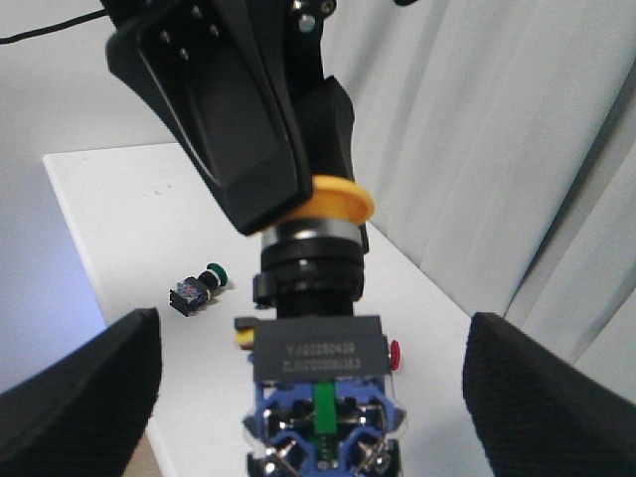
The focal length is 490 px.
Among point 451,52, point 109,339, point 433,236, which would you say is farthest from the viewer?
point 433,236

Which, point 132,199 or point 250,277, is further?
point 132,199

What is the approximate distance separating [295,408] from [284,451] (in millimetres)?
11

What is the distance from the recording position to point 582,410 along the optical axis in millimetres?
75

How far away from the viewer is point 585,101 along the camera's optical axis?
54.2 cm

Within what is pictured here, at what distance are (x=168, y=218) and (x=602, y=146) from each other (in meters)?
0.630

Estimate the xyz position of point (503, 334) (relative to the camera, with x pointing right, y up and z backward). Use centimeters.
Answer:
(3.9, -2.2, -10.1)

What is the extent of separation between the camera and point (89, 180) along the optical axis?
85.6 cm

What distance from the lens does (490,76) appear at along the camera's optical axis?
0.650 meters

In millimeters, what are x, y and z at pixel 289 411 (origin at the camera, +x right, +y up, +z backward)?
(-7, -50, -133)

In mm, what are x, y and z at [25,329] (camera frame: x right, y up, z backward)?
(-630, -223, -1075)

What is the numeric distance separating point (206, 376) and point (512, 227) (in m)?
0.440

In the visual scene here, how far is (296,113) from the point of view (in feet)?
0.594

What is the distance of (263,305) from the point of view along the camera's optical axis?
157 mm

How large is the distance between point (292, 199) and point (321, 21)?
0.292 feet

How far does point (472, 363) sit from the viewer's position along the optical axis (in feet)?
0.372

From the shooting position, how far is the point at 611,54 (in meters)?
0.510

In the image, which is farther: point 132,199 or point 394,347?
point 132,199

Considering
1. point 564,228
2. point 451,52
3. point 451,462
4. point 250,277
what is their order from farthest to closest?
point 250,277, point 451,52, point 564,228, point 451,462

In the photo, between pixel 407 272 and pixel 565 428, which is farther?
pixel 407 272

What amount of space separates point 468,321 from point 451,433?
208 millimetres

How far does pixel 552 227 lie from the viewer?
2.093 ft

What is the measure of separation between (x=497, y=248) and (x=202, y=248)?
44.2 centimetres
